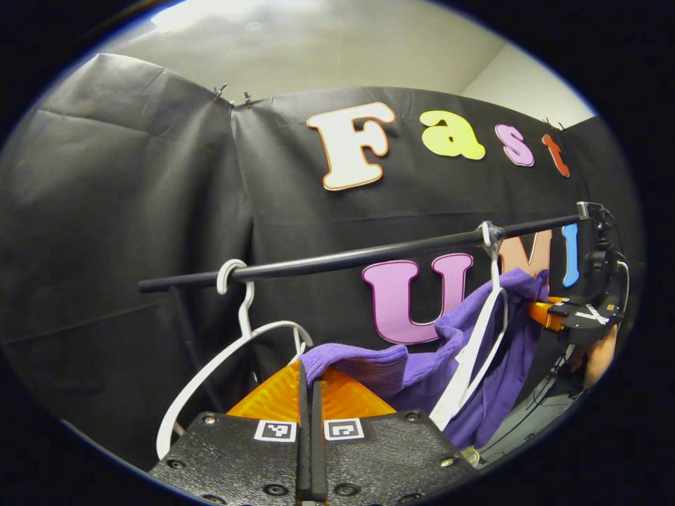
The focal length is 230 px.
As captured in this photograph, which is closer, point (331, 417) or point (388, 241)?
point (331, 417)

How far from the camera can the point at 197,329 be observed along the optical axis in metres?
0.353

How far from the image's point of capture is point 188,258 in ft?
1.186

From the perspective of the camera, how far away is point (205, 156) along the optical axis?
441 mm

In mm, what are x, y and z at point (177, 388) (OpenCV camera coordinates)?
(-265, 270, 244)

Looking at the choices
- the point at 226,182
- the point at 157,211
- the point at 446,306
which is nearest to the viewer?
the point at 157,211

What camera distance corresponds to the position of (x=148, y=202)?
27.5cm

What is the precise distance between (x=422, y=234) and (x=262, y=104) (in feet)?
2.446

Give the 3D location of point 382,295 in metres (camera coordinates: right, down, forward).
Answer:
(0.120, 0.126, 0.578)

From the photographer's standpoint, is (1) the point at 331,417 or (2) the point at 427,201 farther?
(2) the point at 427,201

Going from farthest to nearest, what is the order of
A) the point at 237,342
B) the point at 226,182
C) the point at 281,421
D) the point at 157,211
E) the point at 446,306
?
1. the point at 446,306
2. the point at 226,182
3. the point at 157,211
4. the point at 237,342
5. the point at 281,421

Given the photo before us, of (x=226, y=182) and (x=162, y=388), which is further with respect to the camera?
(x=226, y=182)

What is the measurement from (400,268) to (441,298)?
0.524ft

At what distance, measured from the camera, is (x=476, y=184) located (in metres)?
0.564

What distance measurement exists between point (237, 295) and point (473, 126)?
964mm

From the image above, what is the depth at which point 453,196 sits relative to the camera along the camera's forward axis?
57.0 cm

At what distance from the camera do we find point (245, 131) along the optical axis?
61.1cm

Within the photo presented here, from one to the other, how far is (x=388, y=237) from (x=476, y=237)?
1.191 feet

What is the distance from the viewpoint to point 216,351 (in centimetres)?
39.3

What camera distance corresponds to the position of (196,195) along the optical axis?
1.316 ft

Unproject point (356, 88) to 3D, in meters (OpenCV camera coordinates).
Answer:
(0.096, -0.681, 0.614)

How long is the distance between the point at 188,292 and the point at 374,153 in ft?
2.012

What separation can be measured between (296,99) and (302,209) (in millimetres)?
493
